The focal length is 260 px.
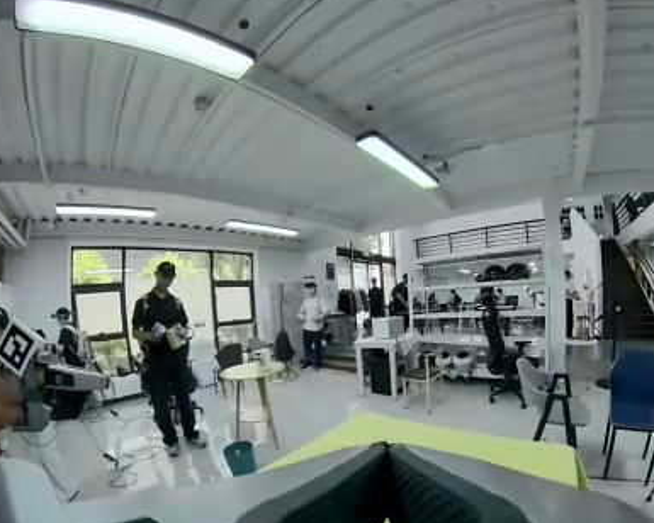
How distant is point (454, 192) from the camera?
507.8 centimetres

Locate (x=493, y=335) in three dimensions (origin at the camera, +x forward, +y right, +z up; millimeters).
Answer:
(3371, 2556, -1075)

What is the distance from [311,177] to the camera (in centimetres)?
459.6

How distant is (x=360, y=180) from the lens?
4.72 meters

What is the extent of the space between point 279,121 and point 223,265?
17.122 feet

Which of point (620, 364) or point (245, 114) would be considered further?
point (245, 114)

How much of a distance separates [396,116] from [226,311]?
6.43 meters

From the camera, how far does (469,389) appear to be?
3.75 meters

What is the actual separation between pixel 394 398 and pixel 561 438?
261.7cm

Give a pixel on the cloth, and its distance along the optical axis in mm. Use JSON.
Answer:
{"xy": [510, 454], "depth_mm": 615}

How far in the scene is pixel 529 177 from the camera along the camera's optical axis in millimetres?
4017

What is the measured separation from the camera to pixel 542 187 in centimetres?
398.6

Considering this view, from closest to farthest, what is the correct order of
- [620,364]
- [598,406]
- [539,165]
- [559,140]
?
[620,364] < [598,406] < [559,140] < [539,165]

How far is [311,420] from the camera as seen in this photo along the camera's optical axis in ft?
11.45

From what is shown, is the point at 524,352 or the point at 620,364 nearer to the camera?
the point at 620,364

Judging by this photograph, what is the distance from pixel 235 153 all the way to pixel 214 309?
4675 mm

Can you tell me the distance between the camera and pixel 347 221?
673.4 cm

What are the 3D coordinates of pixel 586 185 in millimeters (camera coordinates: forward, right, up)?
(3394, 4603, 1698)
